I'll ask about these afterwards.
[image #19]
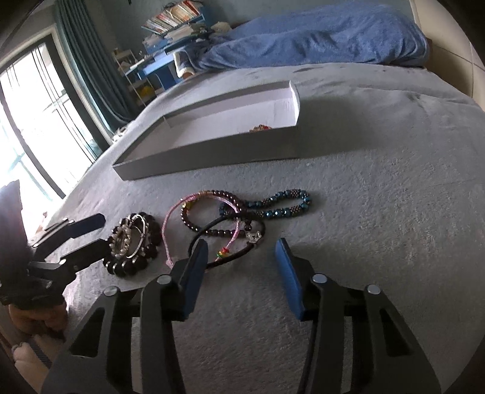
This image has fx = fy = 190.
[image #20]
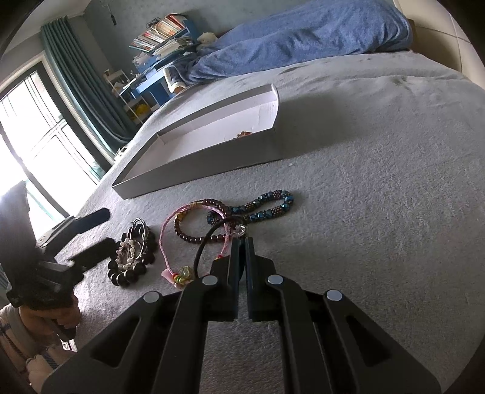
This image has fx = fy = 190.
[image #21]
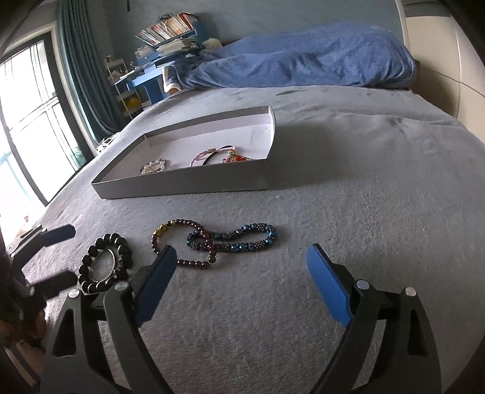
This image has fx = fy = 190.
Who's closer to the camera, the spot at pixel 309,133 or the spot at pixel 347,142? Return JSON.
{"value": "spot at pixel 347,142"}
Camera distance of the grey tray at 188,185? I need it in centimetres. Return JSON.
{"value_cm": 20.5}
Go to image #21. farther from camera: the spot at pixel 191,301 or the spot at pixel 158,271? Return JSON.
{"value": "spot at pixel 191,301"}
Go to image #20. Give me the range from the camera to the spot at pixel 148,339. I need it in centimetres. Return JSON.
{"value_cm": 4.4}
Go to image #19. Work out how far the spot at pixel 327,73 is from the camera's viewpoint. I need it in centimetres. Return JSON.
{"value_cm": 40.9}
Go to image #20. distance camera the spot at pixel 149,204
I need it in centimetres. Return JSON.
{"value_cm": 24.5}
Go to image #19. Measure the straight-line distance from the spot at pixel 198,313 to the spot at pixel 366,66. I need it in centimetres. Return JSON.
{"value_cm": 81.8}
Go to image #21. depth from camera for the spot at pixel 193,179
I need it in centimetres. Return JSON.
{"value_cm": 19.8}
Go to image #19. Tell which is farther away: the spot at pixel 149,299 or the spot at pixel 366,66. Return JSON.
{"value": "spot at pixel 366,66"}
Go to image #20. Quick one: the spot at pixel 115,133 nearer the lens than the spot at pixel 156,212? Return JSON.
{"value": false}
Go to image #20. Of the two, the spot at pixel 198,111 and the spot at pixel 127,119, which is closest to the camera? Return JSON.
{"value": "spot at pixel 198,111"}
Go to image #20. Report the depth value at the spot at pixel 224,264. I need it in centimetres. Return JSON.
{"value_cm": 9.1}
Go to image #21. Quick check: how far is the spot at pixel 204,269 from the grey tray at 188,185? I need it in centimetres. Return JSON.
{"value_cm": 10.2}
